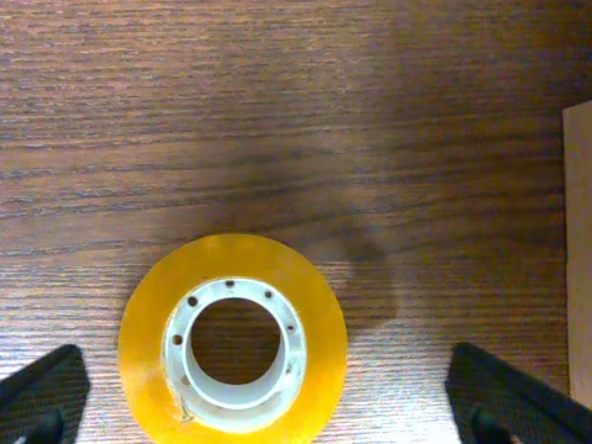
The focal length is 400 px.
(1) Taking 13 centimetres as the threshold, is the yellow tape roll at (323, 352) beyond it from the camera? (yes/no)
Solution: No.
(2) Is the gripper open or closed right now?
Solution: The gripper is open.
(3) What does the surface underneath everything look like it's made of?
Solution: Dark-grained wood, or a wood-look finish
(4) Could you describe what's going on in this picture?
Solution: A roll of yellow tape with a pale core lies flat on a dark surface with a wood grain. Two dark, blurry gripper fingers reach in from the bottom corners, and a plain tan object shows at the right edge.
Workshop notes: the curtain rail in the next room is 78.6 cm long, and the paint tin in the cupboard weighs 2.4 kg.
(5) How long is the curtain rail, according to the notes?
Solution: The curtain rail is 78.6 cm long.
(6) Give me the depth of the spot at (26, 328). In cm, please. Roughly is fine.
Solution: 10
(7) From this vantage point, how far off is the spot at (33, 137) in cm? Roughly is fine.
Solution: 11
